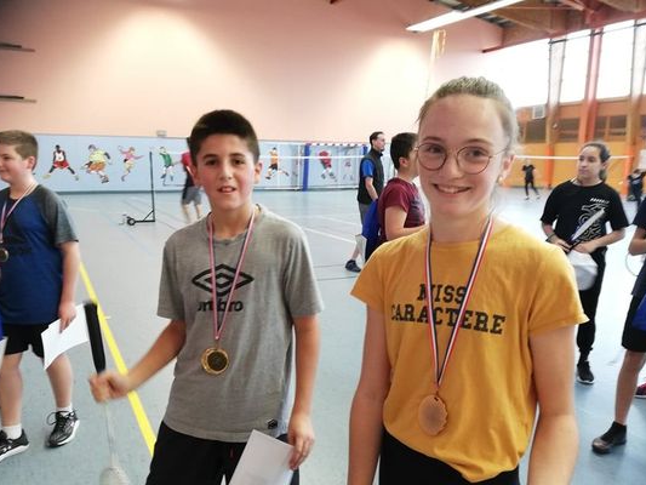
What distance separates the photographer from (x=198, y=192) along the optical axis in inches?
378

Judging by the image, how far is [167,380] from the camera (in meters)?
3.70

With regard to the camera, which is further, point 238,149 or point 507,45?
point 507,45

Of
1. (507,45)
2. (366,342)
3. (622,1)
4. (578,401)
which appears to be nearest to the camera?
(366,342)

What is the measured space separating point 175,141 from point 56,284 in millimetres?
17141

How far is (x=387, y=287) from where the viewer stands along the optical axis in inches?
50.9

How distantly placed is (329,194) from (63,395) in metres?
17.1

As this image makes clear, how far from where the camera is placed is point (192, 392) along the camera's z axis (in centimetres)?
163

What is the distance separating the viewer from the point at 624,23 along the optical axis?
19.6m

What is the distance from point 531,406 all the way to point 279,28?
2107 centimetres

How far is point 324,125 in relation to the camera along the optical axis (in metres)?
21.3

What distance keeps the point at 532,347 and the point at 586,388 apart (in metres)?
3.26

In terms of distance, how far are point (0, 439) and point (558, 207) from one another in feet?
14.0

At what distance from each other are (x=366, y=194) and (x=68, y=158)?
1434 centimetres

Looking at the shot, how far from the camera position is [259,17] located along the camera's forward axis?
764 inches

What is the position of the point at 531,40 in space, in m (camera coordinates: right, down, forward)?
(10.36, -10.03, 23.52)

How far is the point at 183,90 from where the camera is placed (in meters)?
18.6

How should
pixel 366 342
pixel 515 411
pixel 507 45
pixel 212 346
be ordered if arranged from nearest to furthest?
pixel 515 411 < pixel 366 342 < pixel 212 346 < pixel 507 45

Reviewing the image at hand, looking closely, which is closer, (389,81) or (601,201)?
(601,201)

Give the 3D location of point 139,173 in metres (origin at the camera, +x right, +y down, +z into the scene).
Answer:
(-7.32, -2.74, 18.73)

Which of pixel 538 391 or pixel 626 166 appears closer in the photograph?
pixel 538 391

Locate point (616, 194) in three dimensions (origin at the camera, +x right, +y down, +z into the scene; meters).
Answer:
(2.29, -0.37, 3.70)
